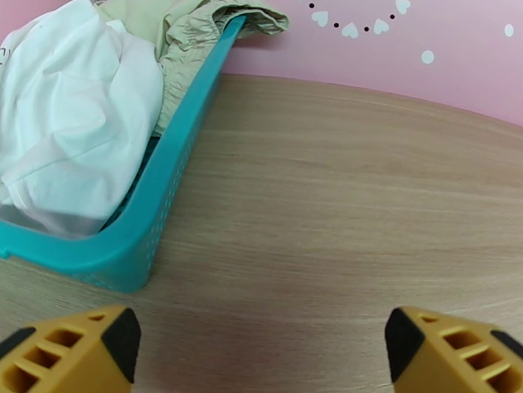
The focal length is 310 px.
Operator: Starting from the centre of the picture, which direction leads away from the teal basket located at (113,259), right or left?
A. right B. left
Robot: A.
Operator: If the arm reached for the image centre instead of the cloth located at (183,18), which way would it need to shift to reach the cloth located at (183,18), left or right?
A. left B. right
Robot: A.
